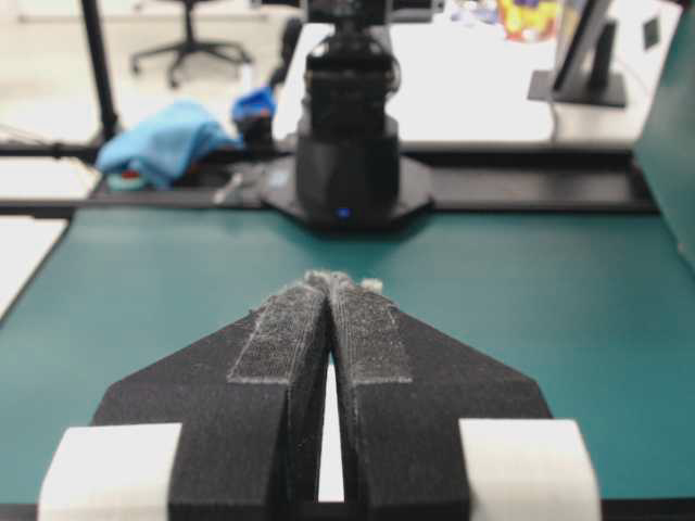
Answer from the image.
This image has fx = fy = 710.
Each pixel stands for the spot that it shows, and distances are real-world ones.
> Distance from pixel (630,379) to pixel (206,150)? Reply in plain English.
The distance is about 23.5 in.
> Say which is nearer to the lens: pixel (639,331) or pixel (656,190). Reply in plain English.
Pixel (639,331) sits closer.
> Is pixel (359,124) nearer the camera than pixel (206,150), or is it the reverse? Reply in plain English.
Pixel (359,124), by the look of it.
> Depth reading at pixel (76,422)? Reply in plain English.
Maybe 20.5 in.
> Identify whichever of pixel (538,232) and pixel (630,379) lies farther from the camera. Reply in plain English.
Pixel (538,232) is the farther one.
